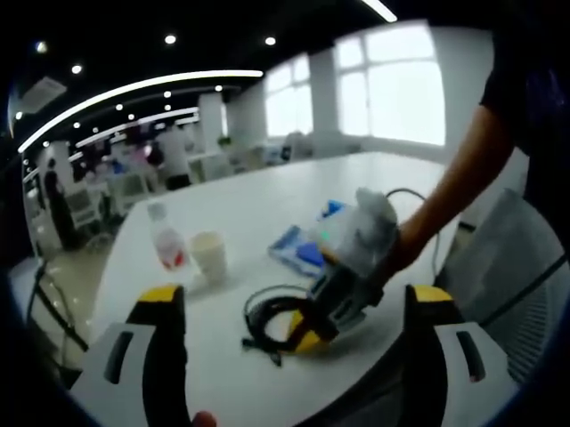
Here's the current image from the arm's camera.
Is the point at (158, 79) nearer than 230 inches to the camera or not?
Yes

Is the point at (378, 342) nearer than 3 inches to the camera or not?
No

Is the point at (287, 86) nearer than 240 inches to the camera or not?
Yes

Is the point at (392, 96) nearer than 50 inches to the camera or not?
No

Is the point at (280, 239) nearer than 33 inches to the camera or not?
Yes

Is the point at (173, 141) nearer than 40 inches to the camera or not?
No

